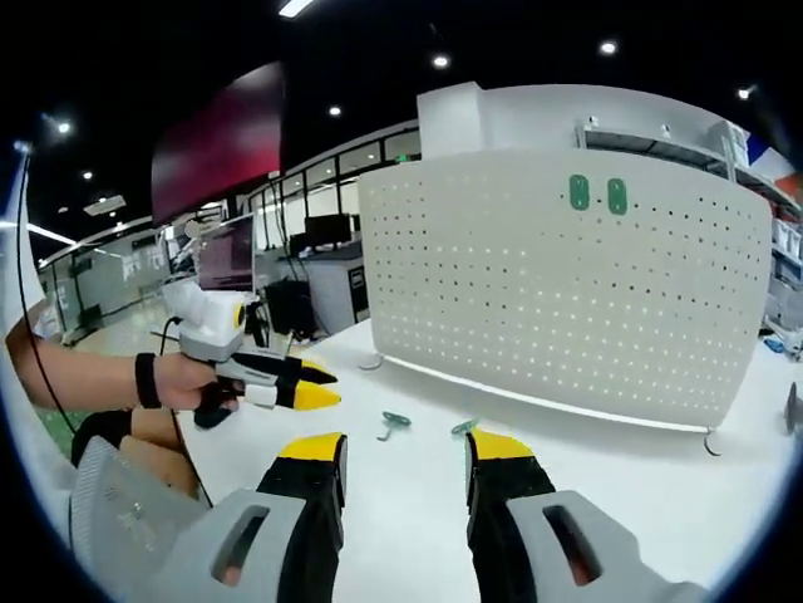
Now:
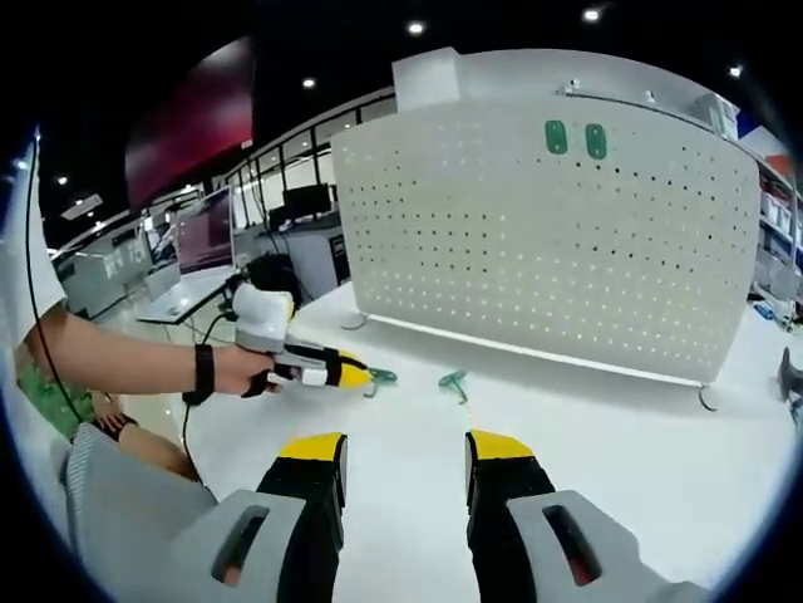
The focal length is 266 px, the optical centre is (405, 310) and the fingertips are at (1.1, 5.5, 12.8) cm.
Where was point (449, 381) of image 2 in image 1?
[462, 429]
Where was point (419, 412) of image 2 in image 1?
[430, 457]
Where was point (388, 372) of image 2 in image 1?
[402, 417]
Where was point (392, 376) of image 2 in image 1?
[405, 421]
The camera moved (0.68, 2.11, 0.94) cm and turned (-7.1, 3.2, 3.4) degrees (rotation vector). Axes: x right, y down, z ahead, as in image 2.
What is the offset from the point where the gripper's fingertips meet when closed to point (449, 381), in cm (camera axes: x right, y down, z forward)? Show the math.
In image 1: (462, 429)
Lens distortion: small
Without the rotation = (462, 429) rotated by (7.1, -3.2, -3.4) degrees = (450, 387)
Shift in y = 387 − 381 = 6 px, too small to triangulate
Depth by eye ≈ 34.1 cm
Right of the camera ≈ 5.9 cm
Down from the camera ≈ 9.4 cm
Offset = (right, down, depth) − fingertips = (5.9, 9.4, 34.1) − (1.1, 5.5, 12.8) = (4.8, 3.9, 21.3) cm
If I closed now, would that point be between the fingertips? no
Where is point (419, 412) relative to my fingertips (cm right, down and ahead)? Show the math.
In image 1: (430, 457)
Lens distortion: too large to triangulate
Depth by eye ≈ 30.9 cm
Right of the camera ≈ 1.7 cm
Down from the camera ≈ 12.5 cm
Offset = (right, down, depth) − fingertips = (1.7, 12.5, 30.9) − (1.1, 5.5, 12.8) = (0.6, 7.0, 18.1) cm
If I closed now, would that point be between the fingertips? no
